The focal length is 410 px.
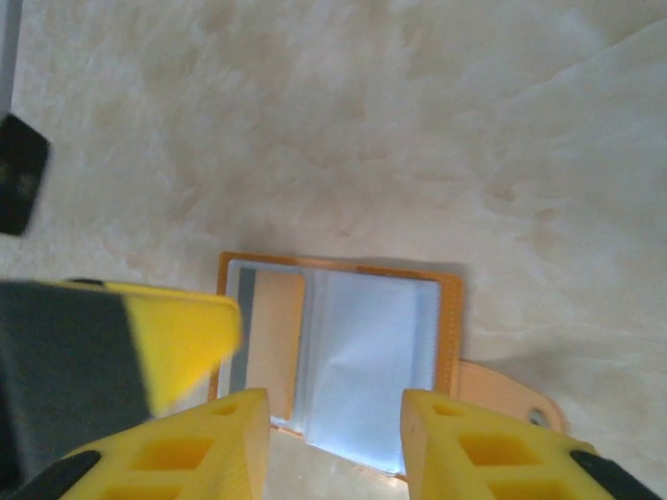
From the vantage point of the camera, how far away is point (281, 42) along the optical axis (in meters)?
0.27

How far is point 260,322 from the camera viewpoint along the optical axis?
0.848ft

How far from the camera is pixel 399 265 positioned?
0.703 feet

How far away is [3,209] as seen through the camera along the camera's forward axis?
152 millimetres

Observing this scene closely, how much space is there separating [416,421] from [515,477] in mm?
24

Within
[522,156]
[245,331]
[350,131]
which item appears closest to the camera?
[522,156]

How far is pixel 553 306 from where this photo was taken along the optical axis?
0.18 metres

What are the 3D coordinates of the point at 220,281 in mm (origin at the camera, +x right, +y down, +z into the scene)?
(-78, 19, 282)

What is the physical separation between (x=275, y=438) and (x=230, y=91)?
23.4cm

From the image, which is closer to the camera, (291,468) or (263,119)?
(291,468)

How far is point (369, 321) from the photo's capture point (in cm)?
21.0

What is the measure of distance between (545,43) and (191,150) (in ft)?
0.78

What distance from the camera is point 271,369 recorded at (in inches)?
9.83

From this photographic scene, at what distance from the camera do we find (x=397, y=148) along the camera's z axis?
8.60 inches

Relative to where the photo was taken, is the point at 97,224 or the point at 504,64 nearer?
the point at 504,64

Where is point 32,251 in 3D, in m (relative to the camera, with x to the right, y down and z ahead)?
(-0.323, -0.003, 0.435)

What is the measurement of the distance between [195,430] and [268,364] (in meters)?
0.19

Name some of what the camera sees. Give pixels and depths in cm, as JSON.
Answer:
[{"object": "tan card", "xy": [273, 328], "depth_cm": 25.0}]
